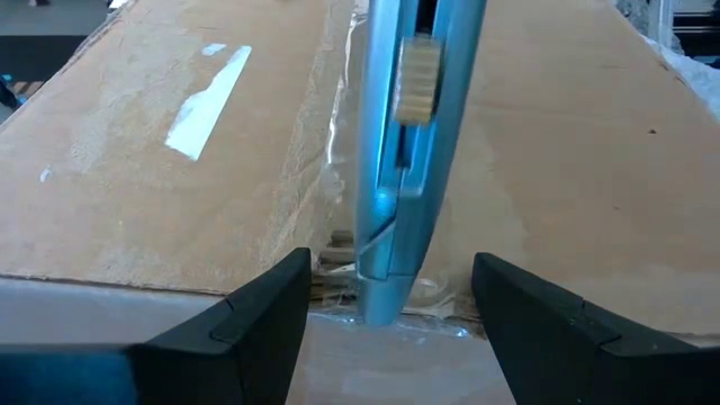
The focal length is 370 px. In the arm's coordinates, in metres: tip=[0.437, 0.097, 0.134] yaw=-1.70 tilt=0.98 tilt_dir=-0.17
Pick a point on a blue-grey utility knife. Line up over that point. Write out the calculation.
Blue-grey utility knife: pixel (394, 169)
Going straight down, the gripper lands at: (396, 269)
Offset right in the picture ≈ -0.006 m
Offset up in the picture ≈ 0.001 m
Picture right, in the arm's axes = (cos(yaw), sin(yaw)) = (cos(-1.70), sin(-1.70)) = (-0.129, -0.992)
Picture up, in the arm's axes = (-sin(yaw), cos(yaw)) = (0.992, -0.129)
Move = offset right × picture right + offset up × picture up = -0.006 × (-0.129, -0.992) + 0.001 × (0.992, -0.129) = (0.002, 0.006) m
New position = tip + move = (0.437, 0.097) + (0.002, 0.006) = (0.439, 0.103) m
Length of the move = √(0.002² + 0.006²) = 0.006 m
Lined up to begin with (within 0.02 m)? 0.006 < 0.02, so yes
